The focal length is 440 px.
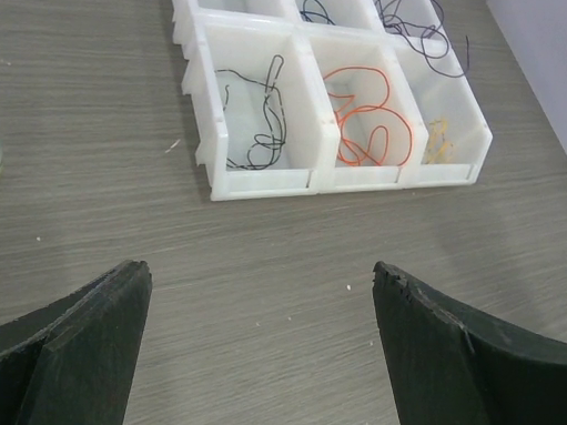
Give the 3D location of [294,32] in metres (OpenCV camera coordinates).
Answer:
(0.012, -0.198, 0.483)

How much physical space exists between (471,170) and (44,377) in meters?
0.574

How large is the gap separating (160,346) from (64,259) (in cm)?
11.2

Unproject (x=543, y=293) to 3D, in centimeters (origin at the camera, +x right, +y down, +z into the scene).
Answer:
(35.1, 11.0, 59.2)

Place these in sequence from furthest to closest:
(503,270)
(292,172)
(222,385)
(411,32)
(411,32) → (503,270) → (292,172) → (222,385)

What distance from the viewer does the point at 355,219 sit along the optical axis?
513mm

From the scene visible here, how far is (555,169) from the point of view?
0.724 meters

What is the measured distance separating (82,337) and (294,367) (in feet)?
1.134

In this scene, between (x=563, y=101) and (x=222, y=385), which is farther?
(x=563, y=101)

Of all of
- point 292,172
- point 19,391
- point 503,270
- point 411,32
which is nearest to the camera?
point 19,391

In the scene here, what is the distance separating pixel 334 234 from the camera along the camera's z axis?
493 mm

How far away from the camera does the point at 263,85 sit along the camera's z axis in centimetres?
53.4

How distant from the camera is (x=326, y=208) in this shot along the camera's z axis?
50.4 centimetres

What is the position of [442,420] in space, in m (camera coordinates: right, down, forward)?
(0.034, 0.045, 0.093)

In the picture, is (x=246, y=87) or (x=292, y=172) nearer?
(x=292, y=172)

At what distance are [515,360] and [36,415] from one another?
0.268 feet

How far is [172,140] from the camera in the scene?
458 millimetres

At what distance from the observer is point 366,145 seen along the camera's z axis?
56.0 cm

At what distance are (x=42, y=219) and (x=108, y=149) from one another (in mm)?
93

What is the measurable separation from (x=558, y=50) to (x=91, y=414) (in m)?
0.946

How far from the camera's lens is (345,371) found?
43.1 centimetres

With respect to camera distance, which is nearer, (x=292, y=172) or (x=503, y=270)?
(x=292, y=172)

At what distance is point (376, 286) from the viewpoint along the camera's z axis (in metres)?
0.148
